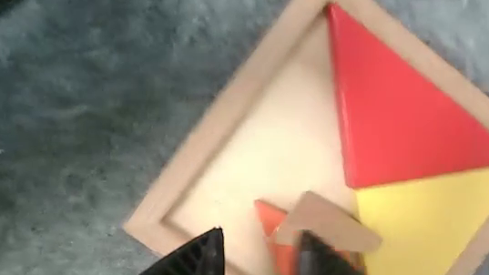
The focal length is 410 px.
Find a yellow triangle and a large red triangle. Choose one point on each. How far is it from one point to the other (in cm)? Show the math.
Yellow triangle: at (426, 219), depth ≈ 15.8 cm
Large red triangle: at (404, 130), depth ≈ 15.5 cm
Difference across the image ≈ 3.5 cm
Depth difference = 15.8 - 15.5 = 0.3 cm
Distance = √(difference across the image² + depth difference²) = √(3.5² + 0.3²) = 3.5 cm
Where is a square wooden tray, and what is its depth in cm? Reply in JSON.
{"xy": [264, 142], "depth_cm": 15.5}
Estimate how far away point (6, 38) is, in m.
0.146
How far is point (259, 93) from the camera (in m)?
0.153
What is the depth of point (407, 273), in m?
0.159
